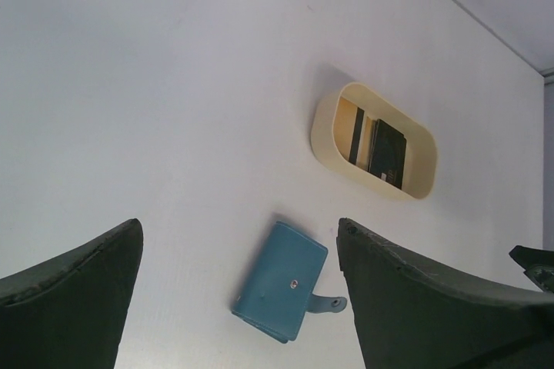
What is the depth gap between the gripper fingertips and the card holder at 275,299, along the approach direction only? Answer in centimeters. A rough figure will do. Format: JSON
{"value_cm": 4}

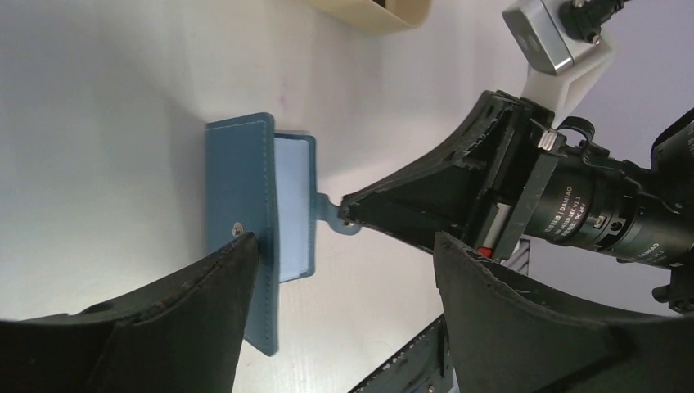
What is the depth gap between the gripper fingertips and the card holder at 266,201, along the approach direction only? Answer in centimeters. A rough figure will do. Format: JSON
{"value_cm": 1}

